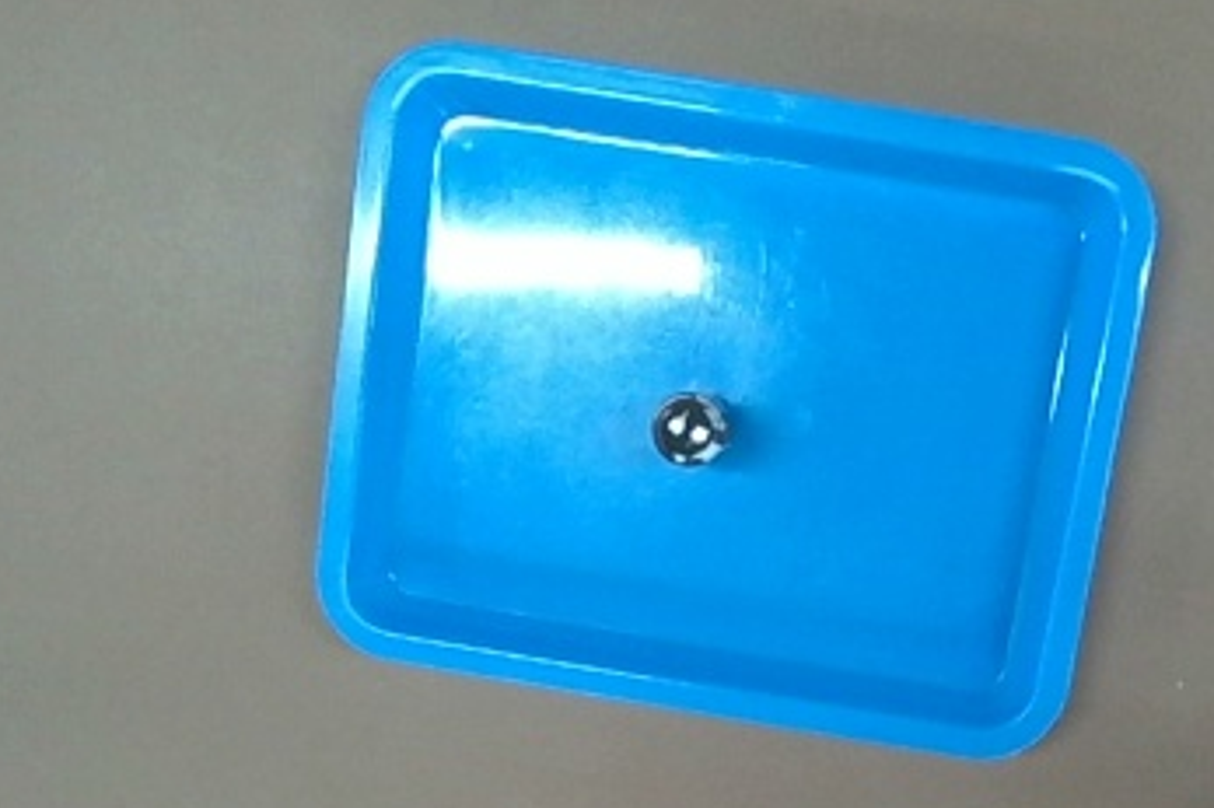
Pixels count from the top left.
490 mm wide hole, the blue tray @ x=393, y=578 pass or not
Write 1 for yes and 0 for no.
1

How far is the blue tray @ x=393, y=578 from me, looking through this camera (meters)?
0.620 m.

